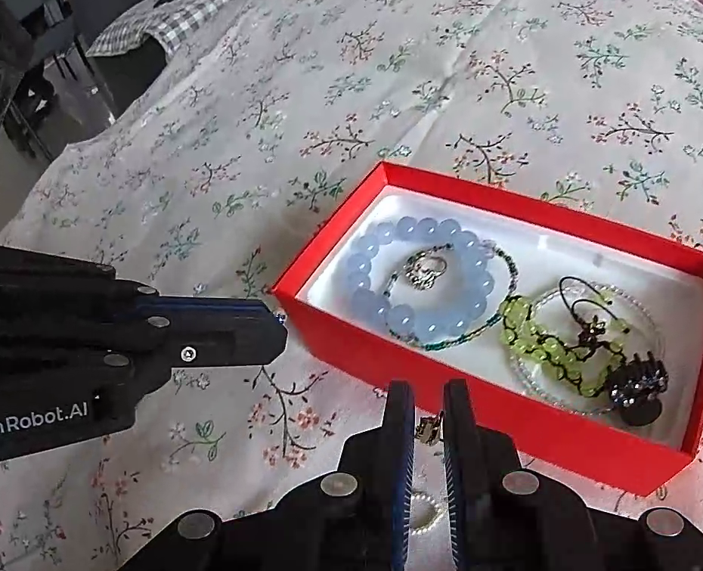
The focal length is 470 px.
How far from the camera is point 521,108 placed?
30.5 centimetres

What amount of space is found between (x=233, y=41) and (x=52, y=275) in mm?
523

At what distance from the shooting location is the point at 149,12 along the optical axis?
84.9cm

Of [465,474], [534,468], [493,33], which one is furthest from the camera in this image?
[493,33]

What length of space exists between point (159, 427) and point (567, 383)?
0.206 metres

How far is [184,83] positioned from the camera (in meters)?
0.531

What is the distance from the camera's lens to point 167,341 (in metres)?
0.131

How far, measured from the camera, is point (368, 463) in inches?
3.52

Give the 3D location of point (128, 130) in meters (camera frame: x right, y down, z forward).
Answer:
(-0.282, -0.185, 0.507)

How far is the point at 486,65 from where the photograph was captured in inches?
13.15

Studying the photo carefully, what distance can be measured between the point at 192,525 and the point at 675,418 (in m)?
0.157

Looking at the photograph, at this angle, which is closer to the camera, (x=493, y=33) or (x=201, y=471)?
(x=201, y=471)

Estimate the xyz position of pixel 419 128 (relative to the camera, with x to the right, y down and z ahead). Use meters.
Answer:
(0.047, -0.113, 0.320)

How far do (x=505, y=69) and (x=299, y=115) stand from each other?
0.174 m

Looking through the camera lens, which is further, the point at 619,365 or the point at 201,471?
the point at 201,471

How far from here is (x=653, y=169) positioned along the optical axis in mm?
242

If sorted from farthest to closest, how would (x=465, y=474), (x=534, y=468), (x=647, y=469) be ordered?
(x=534, y=468), (x=647, y=469), (x=465, y=474)

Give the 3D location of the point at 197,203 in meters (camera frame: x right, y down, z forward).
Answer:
(-0.120, -0.062, 0.343)

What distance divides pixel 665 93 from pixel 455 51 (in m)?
0.178

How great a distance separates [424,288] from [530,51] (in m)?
0.251

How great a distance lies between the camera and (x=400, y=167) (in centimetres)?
23.3

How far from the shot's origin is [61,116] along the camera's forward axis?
6.791ft

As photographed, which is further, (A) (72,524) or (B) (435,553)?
(A) (72,524)
